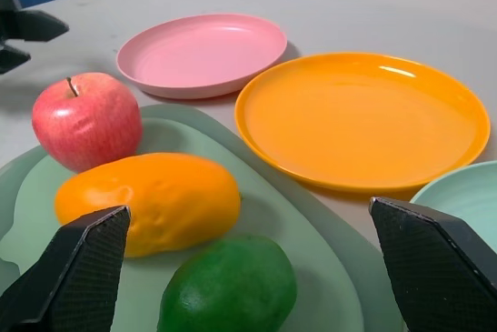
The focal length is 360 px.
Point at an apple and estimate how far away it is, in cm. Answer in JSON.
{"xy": [87, 115], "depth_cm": 24.2}
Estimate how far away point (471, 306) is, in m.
0.063
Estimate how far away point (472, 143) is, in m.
0.251
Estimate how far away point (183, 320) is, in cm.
14.4
